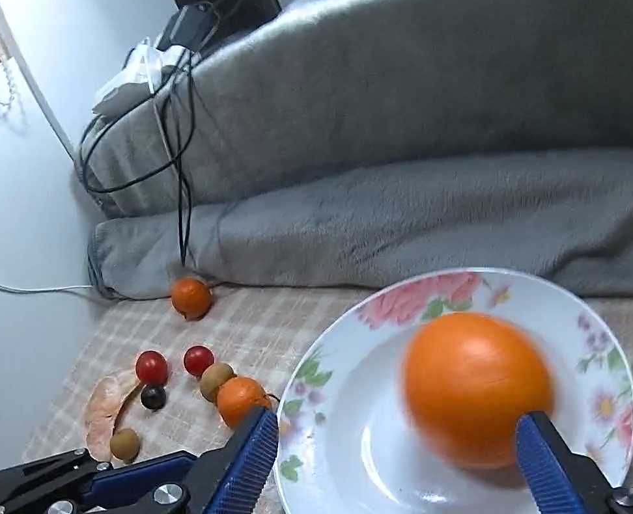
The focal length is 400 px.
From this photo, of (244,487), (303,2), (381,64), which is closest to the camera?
(244,487)

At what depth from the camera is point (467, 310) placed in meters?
0.22

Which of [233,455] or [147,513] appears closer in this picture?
[147,513]

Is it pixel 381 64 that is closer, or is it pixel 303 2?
pixel 381 64

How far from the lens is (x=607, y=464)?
0.365ft

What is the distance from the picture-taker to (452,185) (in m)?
0.24

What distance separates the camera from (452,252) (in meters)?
0.25

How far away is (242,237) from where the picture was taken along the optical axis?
13.46 inches

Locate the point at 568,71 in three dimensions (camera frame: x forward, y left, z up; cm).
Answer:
(17.9, -13.5, 11.3)

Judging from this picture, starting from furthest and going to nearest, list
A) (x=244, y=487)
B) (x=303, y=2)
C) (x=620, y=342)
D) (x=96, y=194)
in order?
1. (x=96, y=194)
2. (x=303, y=2)
3. (x=620, y=342)
4. (x=244, y=487)

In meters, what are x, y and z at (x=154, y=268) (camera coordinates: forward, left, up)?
(0.448, 0.193, -0.008)

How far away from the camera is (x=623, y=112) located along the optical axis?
0.570 feet

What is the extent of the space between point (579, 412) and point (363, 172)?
0.705 ft

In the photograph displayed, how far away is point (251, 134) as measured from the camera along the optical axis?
327mm

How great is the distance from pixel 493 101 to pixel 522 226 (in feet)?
0.26

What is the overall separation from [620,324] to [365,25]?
0.24 m

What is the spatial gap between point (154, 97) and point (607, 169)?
1.249 feet

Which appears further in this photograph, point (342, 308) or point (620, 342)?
point (342, 308)

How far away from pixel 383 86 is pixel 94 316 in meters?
0.50

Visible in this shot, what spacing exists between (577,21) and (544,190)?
0.350 ft

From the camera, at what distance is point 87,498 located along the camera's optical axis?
136 mm

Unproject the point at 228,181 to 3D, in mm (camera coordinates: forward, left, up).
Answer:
(381, 86, 74)

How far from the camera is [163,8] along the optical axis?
0.58 meters
